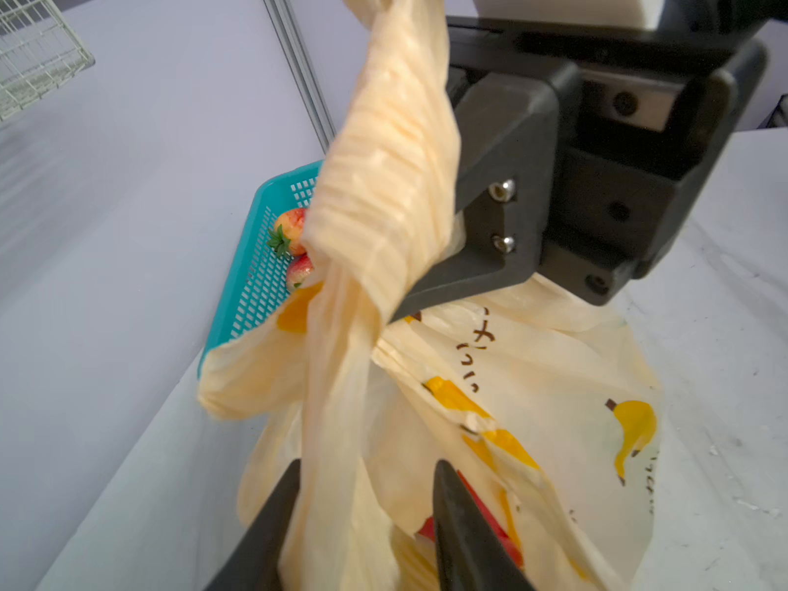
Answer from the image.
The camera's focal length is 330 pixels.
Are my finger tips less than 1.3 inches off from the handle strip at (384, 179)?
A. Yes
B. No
B. No
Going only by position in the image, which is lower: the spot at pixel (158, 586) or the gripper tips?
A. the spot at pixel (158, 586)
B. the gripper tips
A. the spot at pixel (158, 586)
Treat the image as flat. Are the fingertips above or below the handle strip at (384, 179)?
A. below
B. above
A. below
